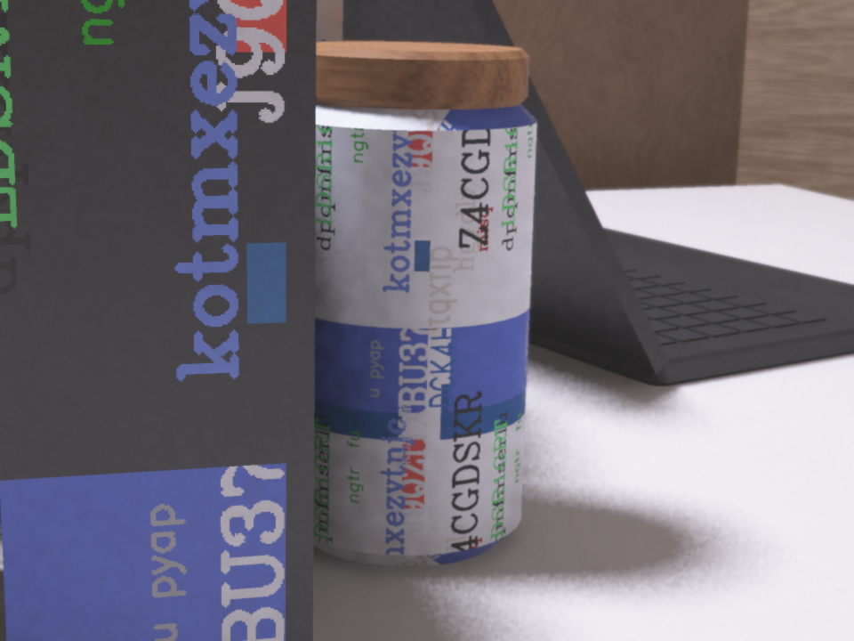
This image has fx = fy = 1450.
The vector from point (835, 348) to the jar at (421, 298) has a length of 0.329m.
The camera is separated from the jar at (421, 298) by 0.389m.
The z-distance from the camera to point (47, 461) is 0.279m.
